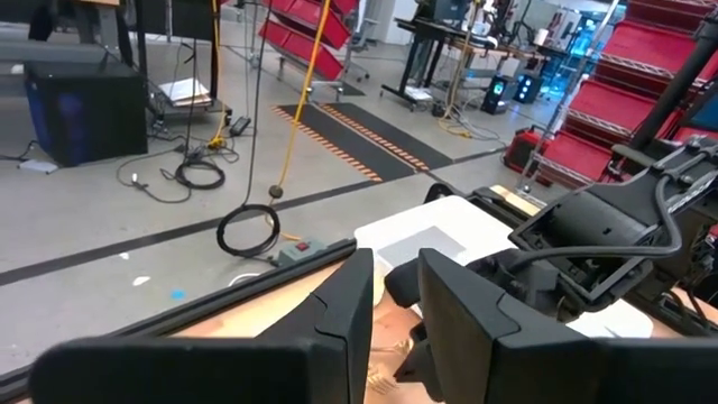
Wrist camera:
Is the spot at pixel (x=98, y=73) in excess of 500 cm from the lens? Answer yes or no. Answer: No.
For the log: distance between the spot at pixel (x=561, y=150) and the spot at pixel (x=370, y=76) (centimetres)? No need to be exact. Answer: 330 cm.
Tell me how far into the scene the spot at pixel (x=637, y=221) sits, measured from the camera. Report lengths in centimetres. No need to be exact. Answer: 28 cm.
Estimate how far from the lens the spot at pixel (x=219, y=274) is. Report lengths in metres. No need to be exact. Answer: 1.61 m.
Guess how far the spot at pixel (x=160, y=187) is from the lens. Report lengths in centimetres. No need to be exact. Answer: 202 cm.
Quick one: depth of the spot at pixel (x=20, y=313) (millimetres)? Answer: 1246 mm.
